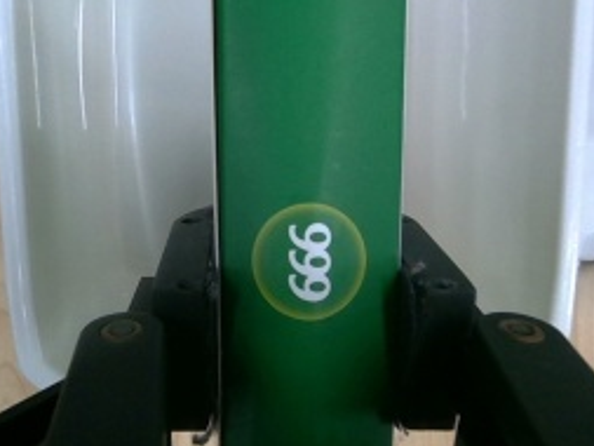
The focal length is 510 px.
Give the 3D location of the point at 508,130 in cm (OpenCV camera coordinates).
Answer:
(11.9, -5.3, 30.1)

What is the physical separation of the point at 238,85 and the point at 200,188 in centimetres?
20.0

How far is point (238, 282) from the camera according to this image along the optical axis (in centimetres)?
8.1

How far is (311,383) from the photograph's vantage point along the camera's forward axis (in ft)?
0.27

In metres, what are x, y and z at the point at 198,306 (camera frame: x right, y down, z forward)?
(-0.015, 0.013, 0.076)

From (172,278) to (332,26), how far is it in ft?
0.15

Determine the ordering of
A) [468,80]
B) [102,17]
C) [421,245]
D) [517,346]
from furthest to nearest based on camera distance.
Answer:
1. [468,80]
2. [102,17]
3. [421,245]
4. [517,346]

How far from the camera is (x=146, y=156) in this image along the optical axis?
0.870ft

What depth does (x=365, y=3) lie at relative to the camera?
0.253 feet

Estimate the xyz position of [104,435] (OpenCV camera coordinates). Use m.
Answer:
(-0.020, 0.022, 0.052)

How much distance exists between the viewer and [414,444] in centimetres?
31.9

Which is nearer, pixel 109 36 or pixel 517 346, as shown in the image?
pixel 517 346

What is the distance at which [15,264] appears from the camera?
0.847ft

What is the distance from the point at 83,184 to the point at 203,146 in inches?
2.61

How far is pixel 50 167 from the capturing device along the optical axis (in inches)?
10.09

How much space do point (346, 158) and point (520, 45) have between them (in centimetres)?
25.9

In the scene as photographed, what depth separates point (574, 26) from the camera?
0.28 meters

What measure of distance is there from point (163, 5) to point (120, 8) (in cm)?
2.1

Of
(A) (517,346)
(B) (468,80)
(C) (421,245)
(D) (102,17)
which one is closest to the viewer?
(A) (517,346)

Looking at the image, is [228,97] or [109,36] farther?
[109,36]

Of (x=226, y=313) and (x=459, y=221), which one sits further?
(x=459, y=221)

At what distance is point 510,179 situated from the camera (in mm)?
301
